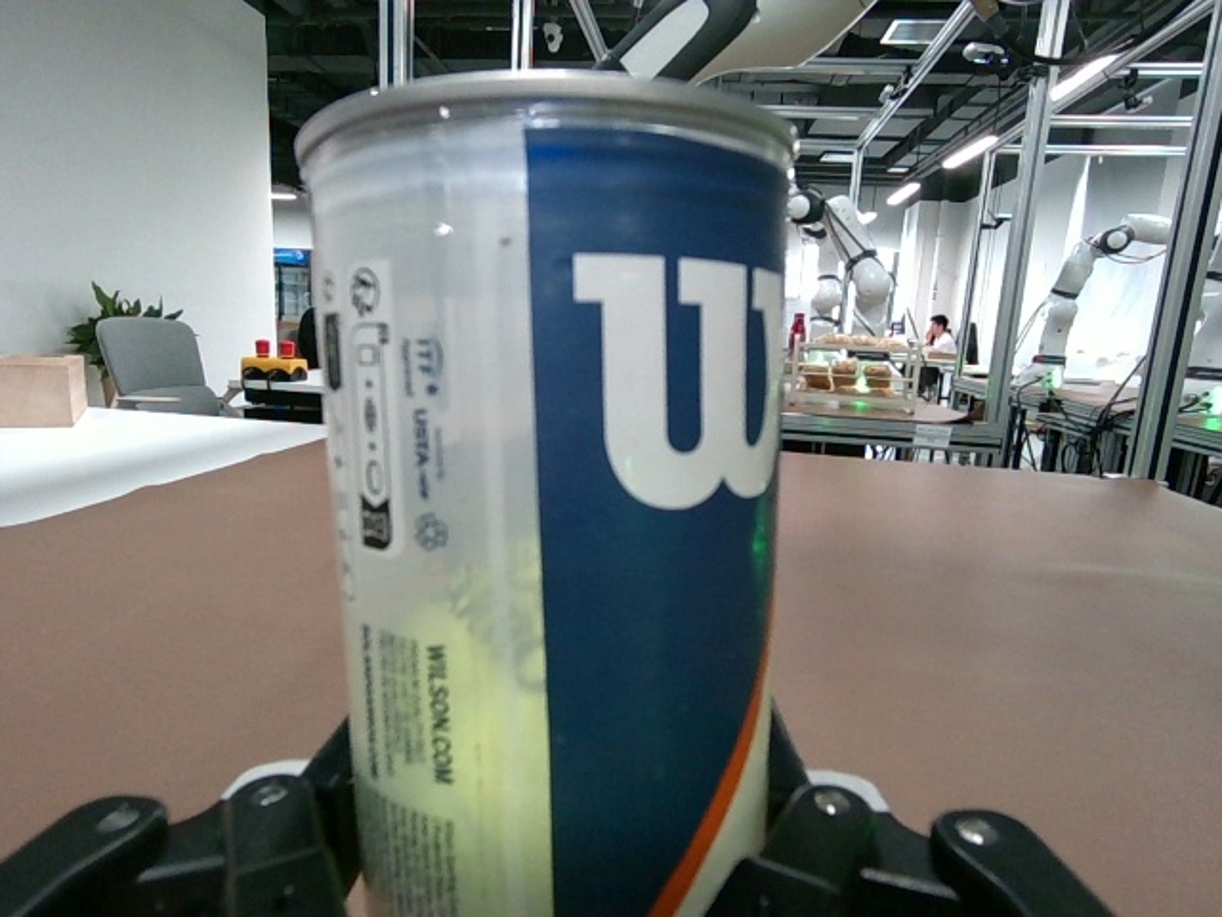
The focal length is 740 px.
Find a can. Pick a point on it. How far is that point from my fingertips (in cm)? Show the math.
Where the fingertips would meet: at (570, 746), depth ~ 16.4 cm
Can: at (548, 249), depth ~ 8.2 cm
Ahead = object depth - fingertip depth = 8.2 - 16.4 = -8.2 cm
Right of the fingertips ~ 0.3 cm
Down from the fingertips ~ -8.6 cm
Straight-line distance = sqrt(ahead**2 + right**2 + down**2) = sqrt((-8.2)**2 + 0.3**2 + (-8.6)**2) = 11.9 cm
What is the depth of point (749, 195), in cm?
8.9
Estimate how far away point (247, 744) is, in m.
0.32
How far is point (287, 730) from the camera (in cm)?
33.3
